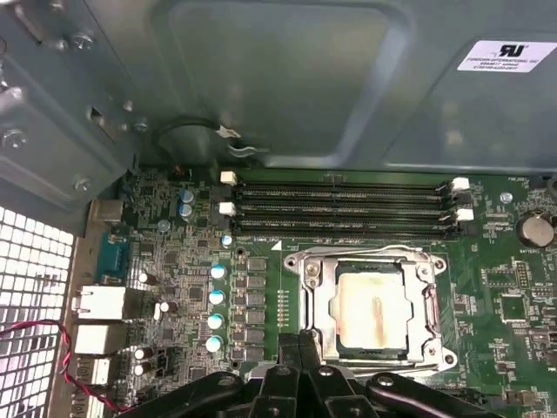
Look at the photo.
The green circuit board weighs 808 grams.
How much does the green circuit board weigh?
The green circuit board weighs 808 grams.
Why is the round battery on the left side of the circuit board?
The round, coin-shaped part is on the right side of the board, not the left.
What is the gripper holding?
Nothing that can be seen.
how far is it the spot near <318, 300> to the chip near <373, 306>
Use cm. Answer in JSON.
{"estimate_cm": 3.3}
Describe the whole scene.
A green circuit board sits inside a grey metal computer case, with a processor socket near the middle and a row of long dark slots above it. Metal connectors line the left edge of the board beside a perforated metal panel, and a red and black cable runs across the lower left. A black gripper reaches in from the bottom of the view.
